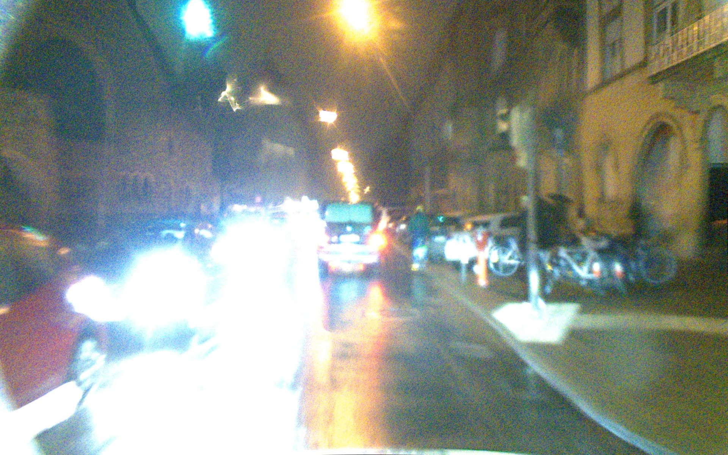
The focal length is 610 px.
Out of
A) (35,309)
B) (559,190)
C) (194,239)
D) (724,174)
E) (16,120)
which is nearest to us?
(35,309)

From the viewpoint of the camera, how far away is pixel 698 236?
15.4 m

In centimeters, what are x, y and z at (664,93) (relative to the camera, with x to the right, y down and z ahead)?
(748, -316, 1557)

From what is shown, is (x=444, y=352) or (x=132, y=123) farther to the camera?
(x=132, y=123)

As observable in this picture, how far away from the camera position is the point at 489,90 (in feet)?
116

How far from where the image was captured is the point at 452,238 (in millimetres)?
16899

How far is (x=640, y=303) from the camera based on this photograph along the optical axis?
9007 millimetres

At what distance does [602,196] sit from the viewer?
21.3m

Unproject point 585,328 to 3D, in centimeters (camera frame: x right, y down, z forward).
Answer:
(273, 126, 776)

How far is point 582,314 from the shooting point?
8519 mm

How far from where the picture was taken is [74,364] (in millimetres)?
4748

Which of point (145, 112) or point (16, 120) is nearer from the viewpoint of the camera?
point (16, 120)

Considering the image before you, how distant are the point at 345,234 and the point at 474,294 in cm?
622

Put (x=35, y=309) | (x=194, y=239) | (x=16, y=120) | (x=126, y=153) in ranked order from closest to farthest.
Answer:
(x=35, y=309), (x=194, y=239), (x=16, y=120), (x=126, y=153)

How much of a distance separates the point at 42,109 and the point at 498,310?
91.2 feet

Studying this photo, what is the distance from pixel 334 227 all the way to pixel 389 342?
9494mm

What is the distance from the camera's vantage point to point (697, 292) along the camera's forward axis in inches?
384

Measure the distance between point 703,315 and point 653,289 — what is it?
259 centimetres

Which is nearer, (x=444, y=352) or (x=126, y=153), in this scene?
(x=444, y=352)

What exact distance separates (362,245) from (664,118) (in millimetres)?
9189

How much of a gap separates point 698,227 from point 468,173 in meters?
30.3

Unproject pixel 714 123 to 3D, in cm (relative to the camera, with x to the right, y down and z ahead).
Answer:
(854, -238, 1516)

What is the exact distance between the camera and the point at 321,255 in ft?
54.2
